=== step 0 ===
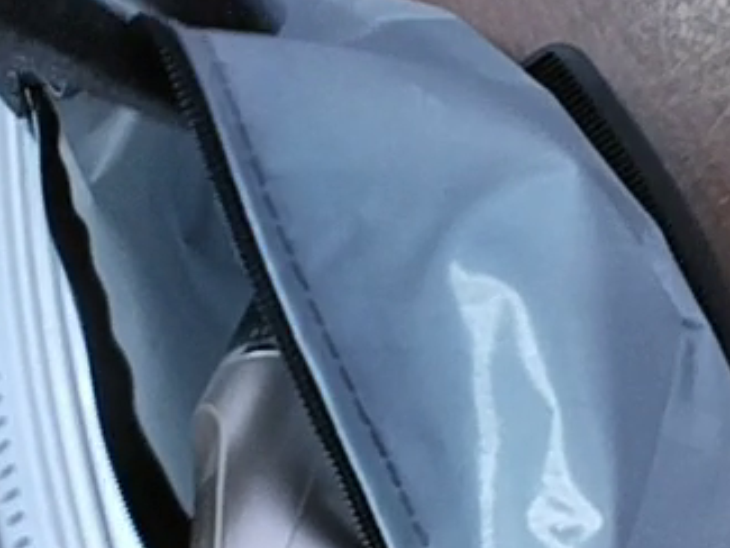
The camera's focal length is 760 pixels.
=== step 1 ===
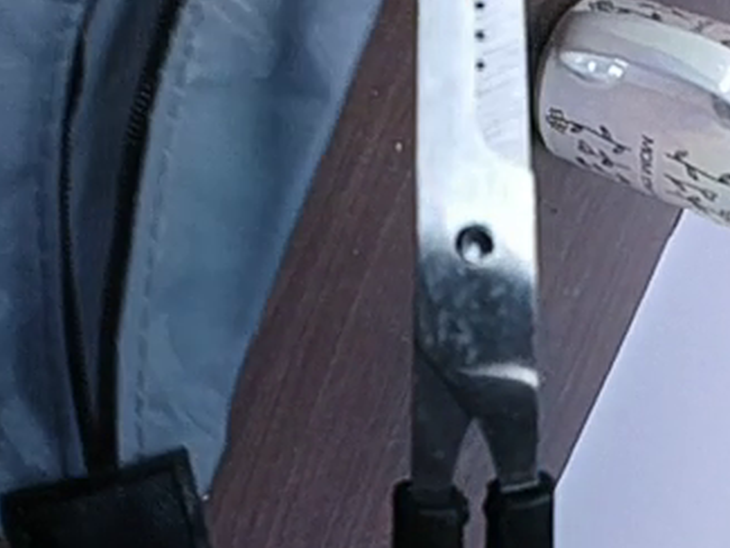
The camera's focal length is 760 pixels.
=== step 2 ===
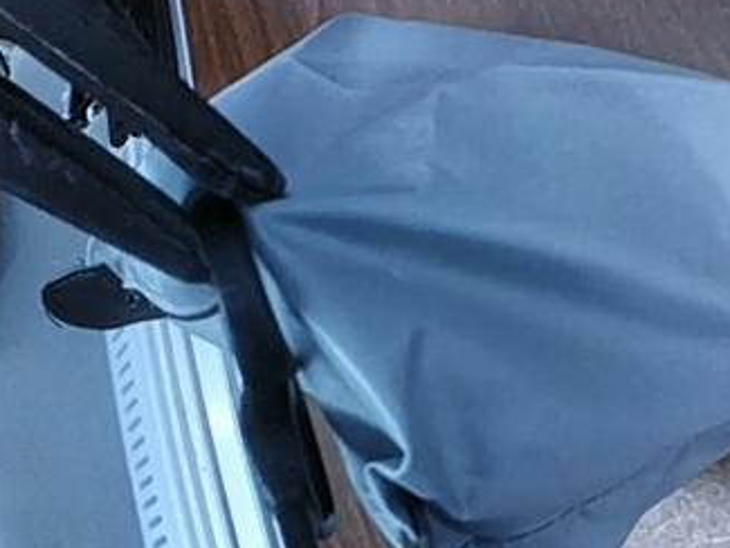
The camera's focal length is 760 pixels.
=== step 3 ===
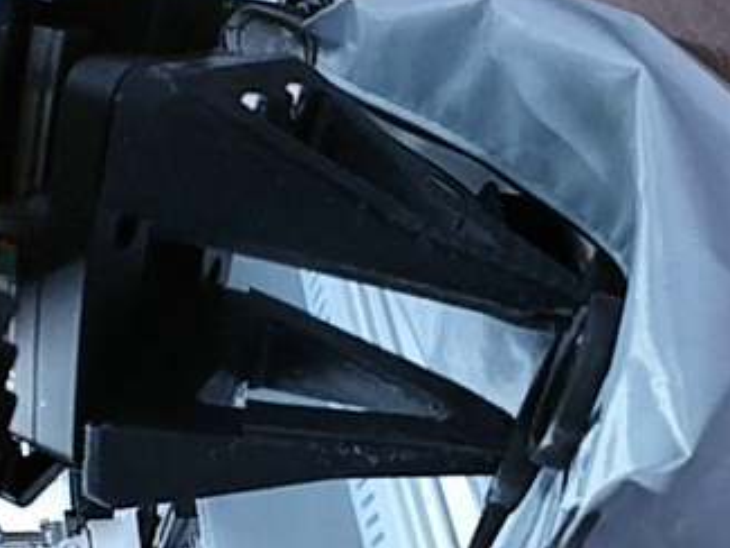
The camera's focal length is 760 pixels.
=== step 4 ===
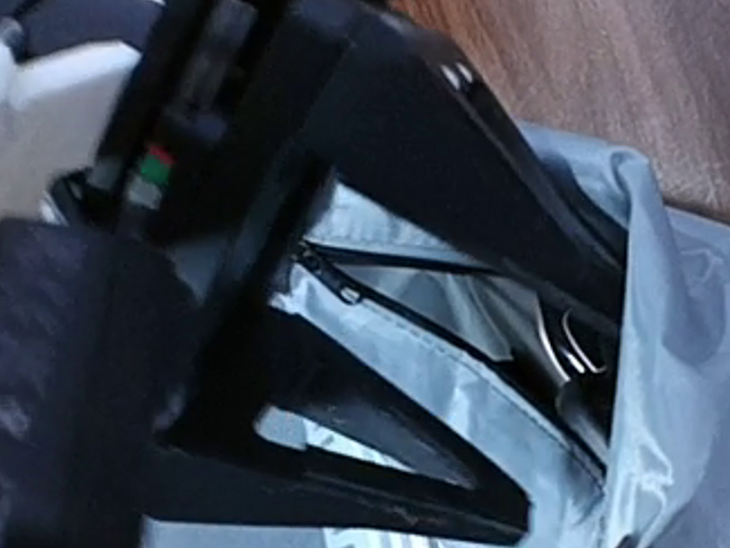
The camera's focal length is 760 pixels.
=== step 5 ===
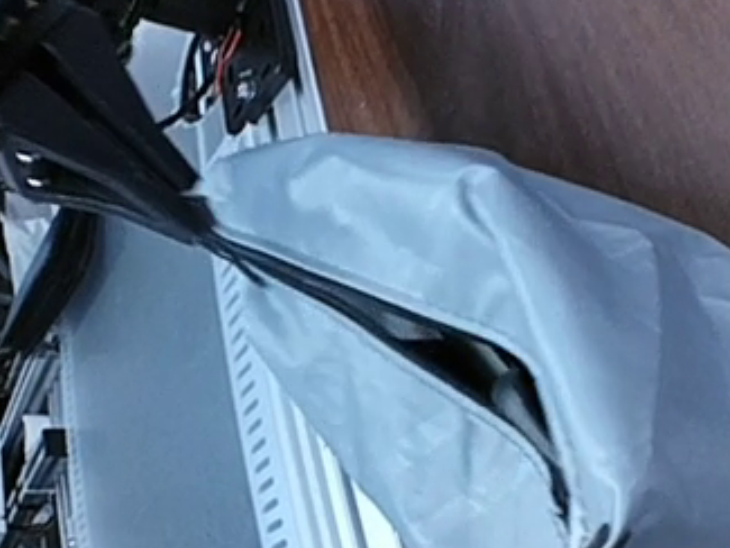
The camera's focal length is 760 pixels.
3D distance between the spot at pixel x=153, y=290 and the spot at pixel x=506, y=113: 35.2 cm
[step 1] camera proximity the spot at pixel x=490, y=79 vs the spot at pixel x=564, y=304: the spot at pixel x=490, y=79
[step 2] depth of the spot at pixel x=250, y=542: 31.5 cm
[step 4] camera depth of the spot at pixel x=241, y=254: 12.2 cm
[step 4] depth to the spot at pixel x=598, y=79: 25.9 cm
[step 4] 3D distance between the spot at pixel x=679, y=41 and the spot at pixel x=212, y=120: 17.8 cm
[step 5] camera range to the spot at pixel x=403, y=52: 34.2 cm
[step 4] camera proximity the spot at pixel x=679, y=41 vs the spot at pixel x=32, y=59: the spot at pixel x=32, y=59
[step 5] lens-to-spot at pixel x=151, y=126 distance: 23.3 cm
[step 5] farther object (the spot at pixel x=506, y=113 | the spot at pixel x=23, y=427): the spot at pixel x=23, y=427
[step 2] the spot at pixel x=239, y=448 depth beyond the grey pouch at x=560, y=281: 22.8 cm
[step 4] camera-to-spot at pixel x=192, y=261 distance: 12.2 cm
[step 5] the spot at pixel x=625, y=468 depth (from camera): 9.6 cm
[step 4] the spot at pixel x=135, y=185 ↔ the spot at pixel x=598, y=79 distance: 19.1 cm
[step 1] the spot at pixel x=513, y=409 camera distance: 8.2 cm
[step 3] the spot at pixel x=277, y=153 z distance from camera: 10.7 cm
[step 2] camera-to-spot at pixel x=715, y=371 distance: 10.1 cm
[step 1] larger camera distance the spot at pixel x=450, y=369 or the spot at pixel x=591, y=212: the spot at pixel x=591, y=212
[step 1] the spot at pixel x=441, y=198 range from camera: 8.4 cm
